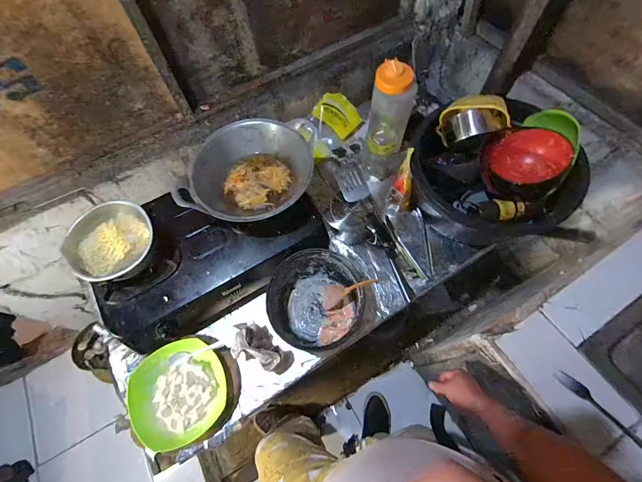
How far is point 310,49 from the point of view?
0.978m

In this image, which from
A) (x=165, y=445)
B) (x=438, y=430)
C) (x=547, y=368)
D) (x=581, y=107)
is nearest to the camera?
(x=438, y=430)

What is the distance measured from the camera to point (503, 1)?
0.936 meters

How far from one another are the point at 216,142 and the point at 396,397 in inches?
47.56

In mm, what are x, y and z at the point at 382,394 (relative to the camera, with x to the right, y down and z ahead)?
(265, 658, 1300)

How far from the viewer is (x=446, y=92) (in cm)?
120.8

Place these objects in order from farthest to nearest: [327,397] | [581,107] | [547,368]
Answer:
[327,397]
[581,107]
[547,368]

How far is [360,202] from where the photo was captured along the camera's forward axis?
825 millimetres

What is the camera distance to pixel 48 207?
2.933ft

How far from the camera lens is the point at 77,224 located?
0.722m

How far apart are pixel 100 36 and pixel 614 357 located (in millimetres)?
1289

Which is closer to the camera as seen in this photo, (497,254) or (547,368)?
(547,368)

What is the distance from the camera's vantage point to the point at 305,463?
2.034ft

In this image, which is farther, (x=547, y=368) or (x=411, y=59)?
(x=411, y=59)

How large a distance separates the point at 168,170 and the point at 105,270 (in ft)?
1.312

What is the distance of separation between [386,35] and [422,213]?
659mm

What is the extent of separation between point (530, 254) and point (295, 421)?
1134mm

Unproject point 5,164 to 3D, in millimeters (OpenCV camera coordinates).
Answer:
(-836, -202, 802)

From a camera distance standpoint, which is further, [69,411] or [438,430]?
[69,411]

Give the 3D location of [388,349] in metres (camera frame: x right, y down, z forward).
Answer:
(0.303, 0.487, 1.366)

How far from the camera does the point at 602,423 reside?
0.546 m

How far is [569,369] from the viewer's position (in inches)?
23.29

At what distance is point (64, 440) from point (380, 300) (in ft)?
5.003
